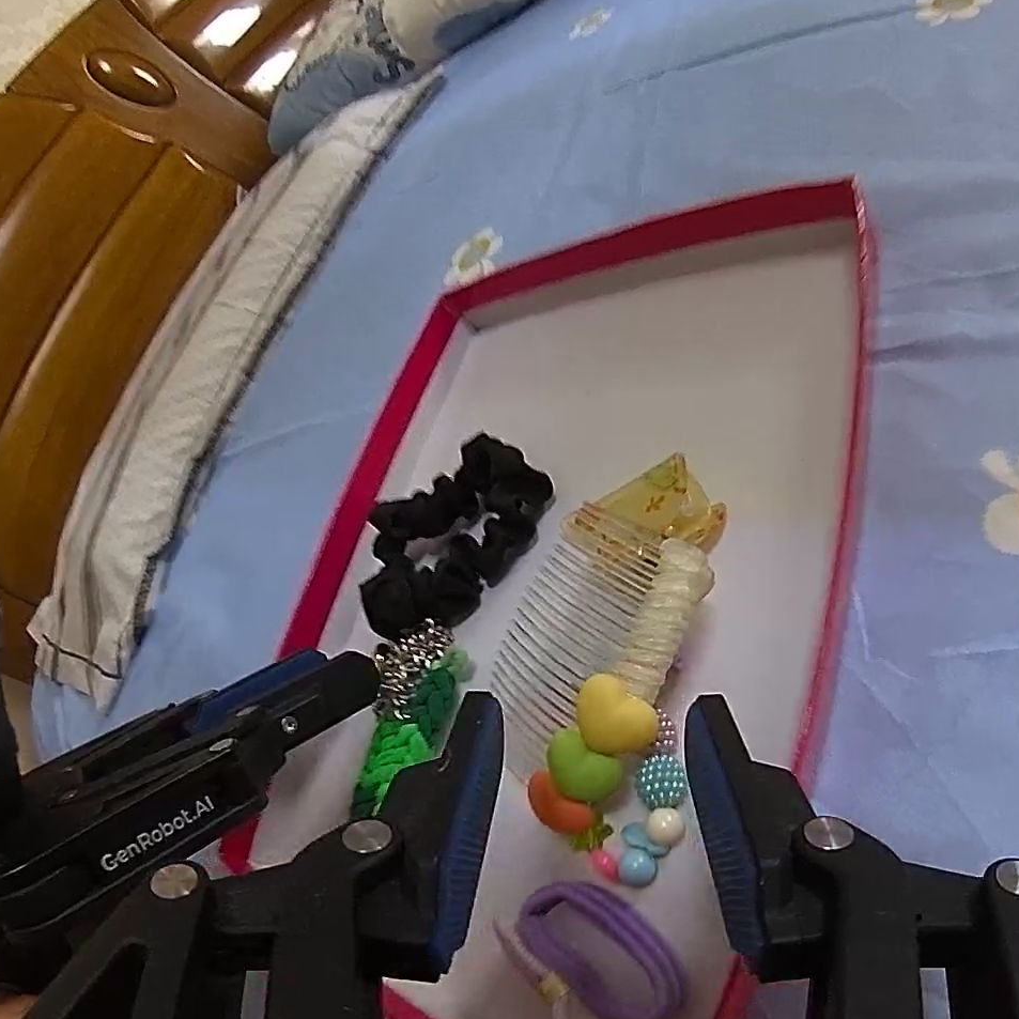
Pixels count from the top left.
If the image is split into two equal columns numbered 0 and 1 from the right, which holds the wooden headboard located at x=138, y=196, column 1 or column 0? Column 1
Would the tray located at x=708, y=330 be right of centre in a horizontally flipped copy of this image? No
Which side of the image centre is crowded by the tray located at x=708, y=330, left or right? Right
